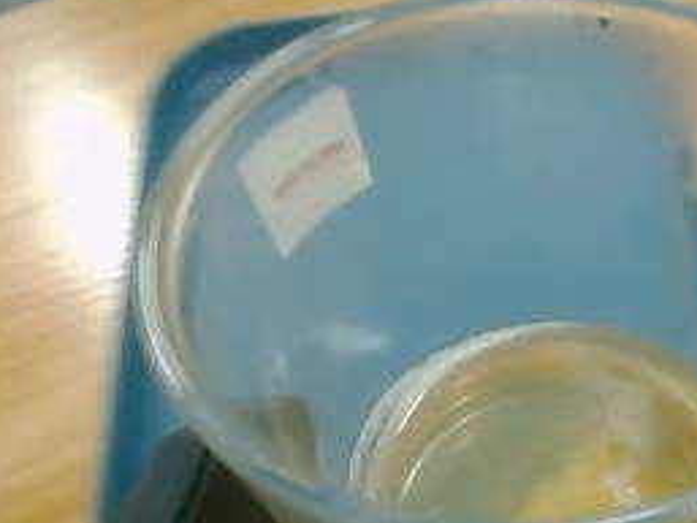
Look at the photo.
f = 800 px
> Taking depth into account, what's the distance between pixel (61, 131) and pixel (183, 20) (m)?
0.059m
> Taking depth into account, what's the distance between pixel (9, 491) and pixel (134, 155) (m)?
0.115m
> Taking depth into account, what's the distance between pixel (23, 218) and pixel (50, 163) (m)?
0.022m
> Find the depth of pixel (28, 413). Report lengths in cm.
24.6cm
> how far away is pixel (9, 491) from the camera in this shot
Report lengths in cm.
23.3cm
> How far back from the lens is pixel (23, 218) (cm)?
29.0cm
